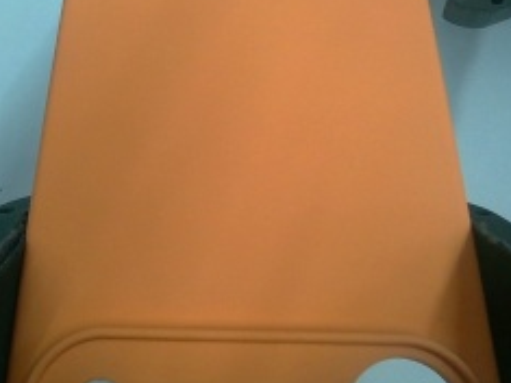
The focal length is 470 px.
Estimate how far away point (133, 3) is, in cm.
8.8
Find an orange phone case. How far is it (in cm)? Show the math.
Position in the image: (248, 262)
Edges: (35, 191), (462, 191)
Span in the image = 462 - 35 = 427 px
Real span ≈ 6.9 cm
Depth = focal length · real span / span in the image = 470 · 6.9 / 427 = 7.6 cm
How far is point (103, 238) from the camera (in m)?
0.072
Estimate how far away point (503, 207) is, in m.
0.187
